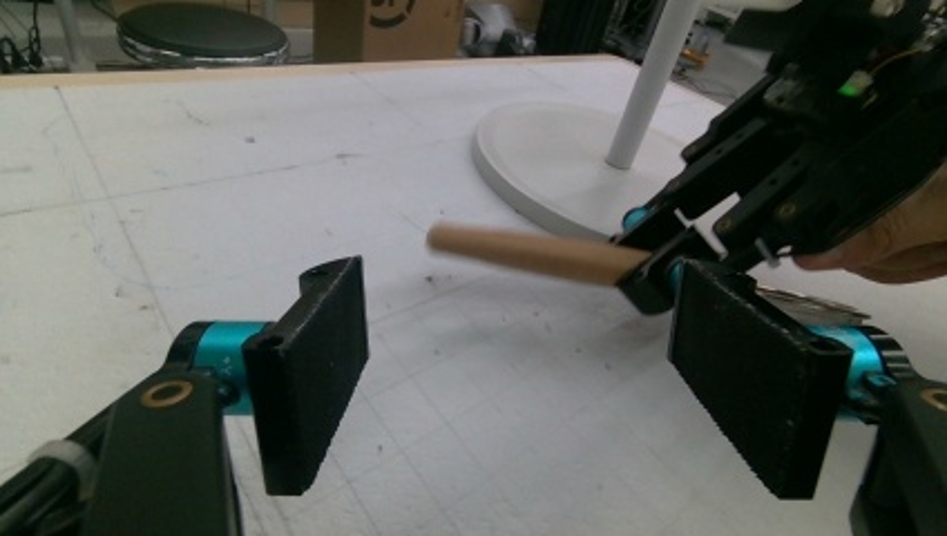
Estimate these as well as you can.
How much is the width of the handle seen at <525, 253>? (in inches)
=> 0.7 inches
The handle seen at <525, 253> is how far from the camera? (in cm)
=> 21.0 centimetres
